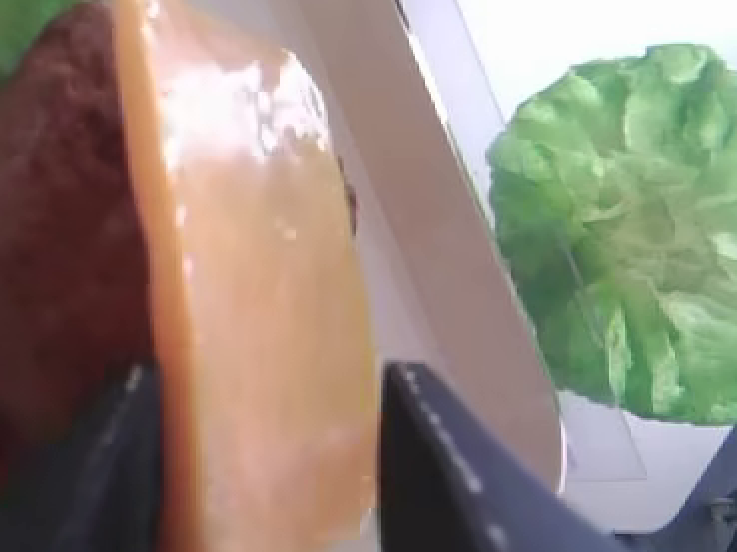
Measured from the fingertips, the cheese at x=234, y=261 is 0.7 inches away.
